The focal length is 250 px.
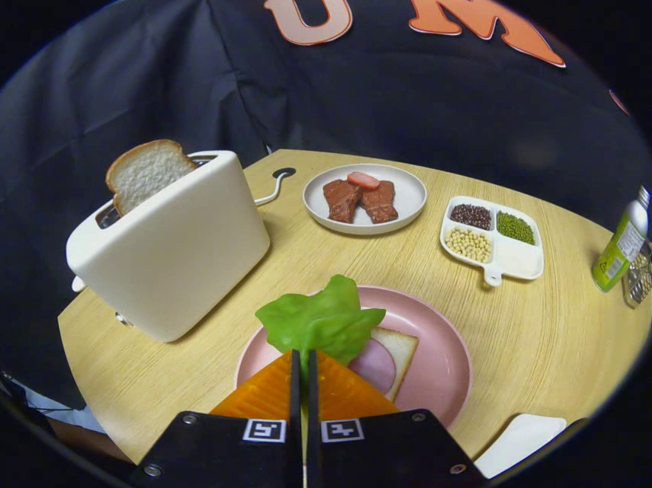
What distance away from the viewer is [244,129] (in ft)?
2.80

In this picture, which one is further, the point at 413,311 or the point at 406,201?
the point at 406,201

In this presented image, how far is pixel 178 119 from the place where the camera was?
724mm

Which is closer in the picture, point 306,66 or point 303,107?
point 306,66

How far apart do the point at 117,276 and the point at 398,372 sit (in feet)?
0.83

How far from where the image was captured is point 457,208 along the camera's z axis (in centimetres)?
35.1

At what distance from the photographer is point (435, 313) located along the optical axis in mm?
196

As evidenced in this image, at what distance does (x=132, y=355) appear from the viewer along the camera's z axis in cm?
21.6

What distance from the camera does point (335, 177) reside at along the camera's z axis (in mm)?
457

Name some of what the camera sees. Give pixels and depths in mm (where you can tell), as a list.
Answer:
- white toaster (177, 250): 200 mm
- pink round slice (374, 365): 180 mm
- pink plate (440, 365): 175 mm
- white plate (405, 196): 397 mm
- green bottle (621, 250)

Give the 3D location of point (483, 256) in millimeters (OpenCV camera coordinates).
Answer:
(196, 16, 267)

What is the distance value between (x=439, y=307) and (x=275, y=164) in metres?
0.55

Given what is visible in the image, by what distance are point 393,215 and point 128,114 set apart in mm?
922

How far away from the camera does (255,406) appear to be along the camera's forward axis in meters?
0.07

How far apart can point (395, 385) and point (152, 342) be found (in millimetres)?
282

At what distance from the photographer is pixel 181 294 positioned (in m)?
0.22

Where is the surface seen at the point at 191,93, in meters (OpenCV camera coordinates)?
(-0.492, -0.674, 0.681)
